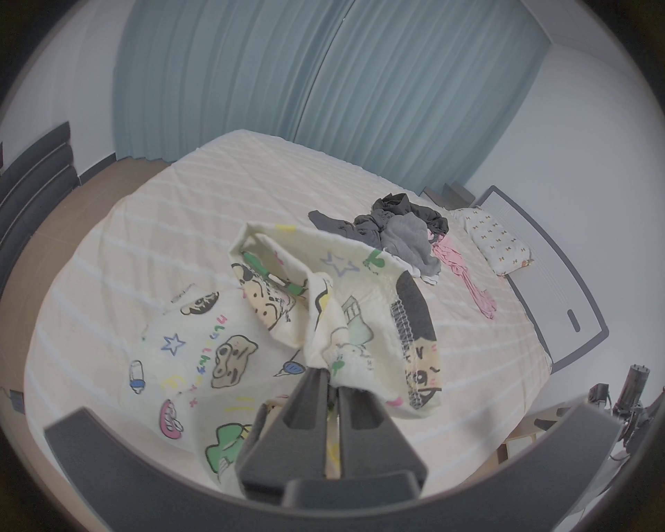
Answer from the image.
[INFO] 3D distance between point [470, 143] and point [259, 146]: 176.9 centimeters.
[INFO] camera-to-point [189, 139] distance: 100.7 centimeters.
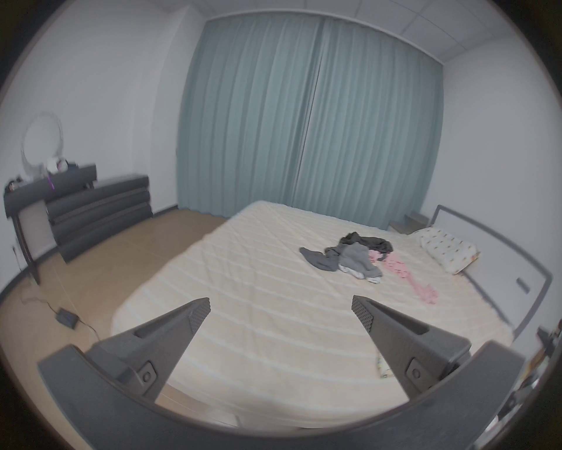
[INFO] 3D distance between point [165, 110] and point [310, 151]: 179.8 centimeters.
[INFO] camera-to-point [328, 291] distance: 54.2 centimeters.
